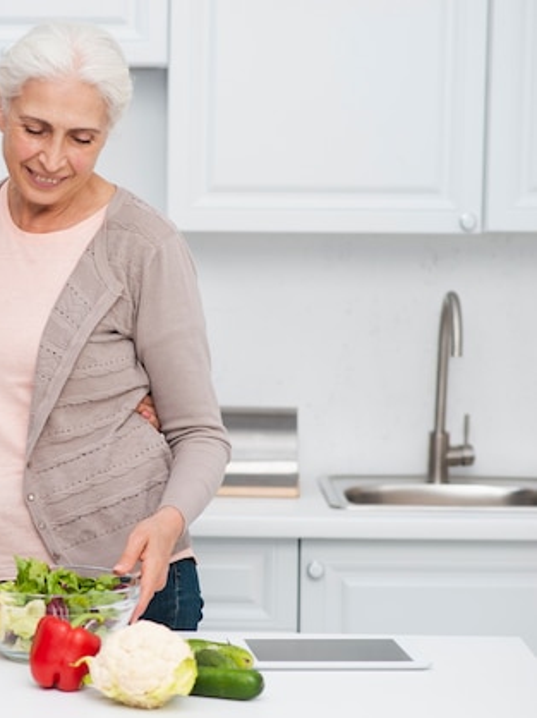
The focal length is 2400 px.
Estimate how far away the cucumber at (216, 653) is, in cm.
292.1
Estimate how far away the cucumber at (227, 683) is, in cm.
287.0
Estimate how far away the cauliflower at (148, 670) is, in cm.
282.1
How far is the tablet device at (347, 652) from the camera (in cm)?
305.6
